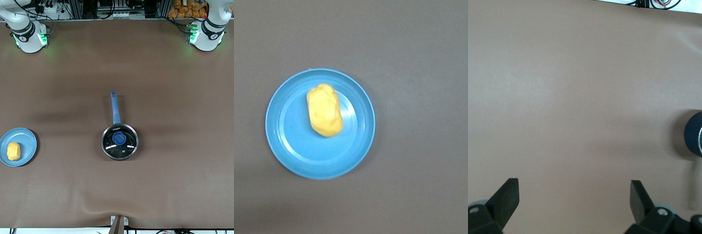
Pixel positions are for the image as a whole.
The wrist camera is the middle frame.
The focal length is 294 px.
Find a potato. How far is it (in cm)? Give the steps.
Position in the image: (323, 111)
Endpoints: (319, 84), (328, 137)
Apparent size = √((328 − 319)² + (137 − 84)²) = 54 px
True size ≈ 9.3 cm
Distance = focal length × true size ÷ apparent size = 294 × 9.3 ÷ 54 = 50.6 cm
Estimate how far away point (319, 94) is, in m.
0.509
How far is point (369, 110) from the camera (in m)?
0.530
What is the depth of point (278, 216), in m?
0.577
